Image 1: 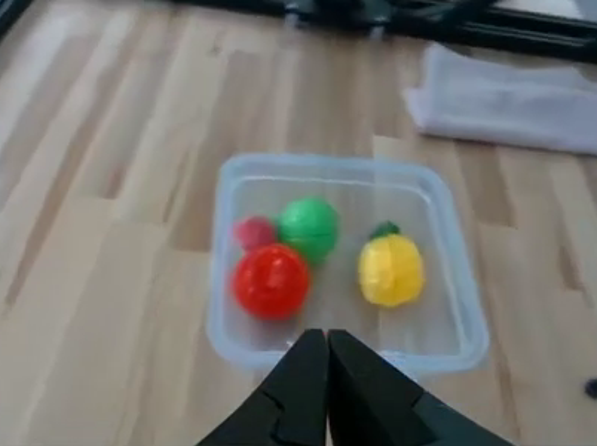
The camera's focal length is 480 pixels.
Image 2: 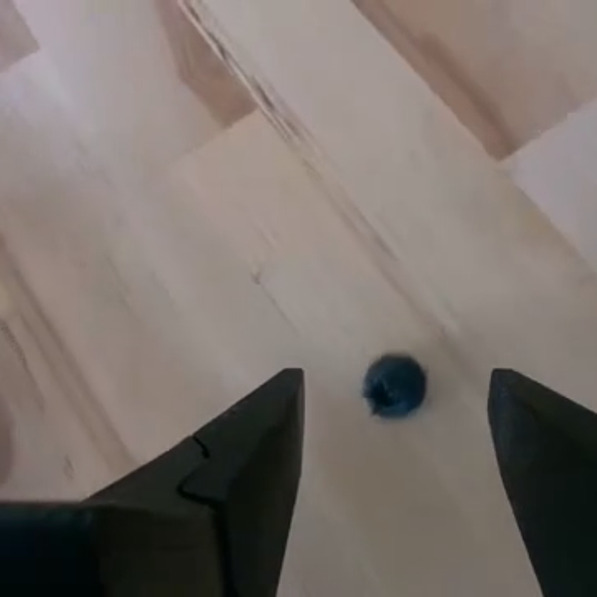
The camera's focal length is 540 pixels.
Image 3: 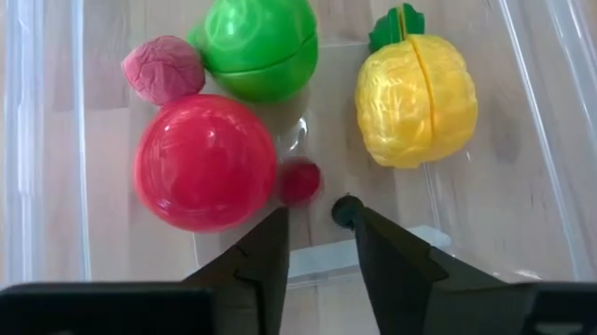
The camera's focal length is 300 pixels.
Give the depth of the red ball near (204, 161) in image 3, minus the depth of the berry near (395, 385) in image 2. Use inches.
-1.0
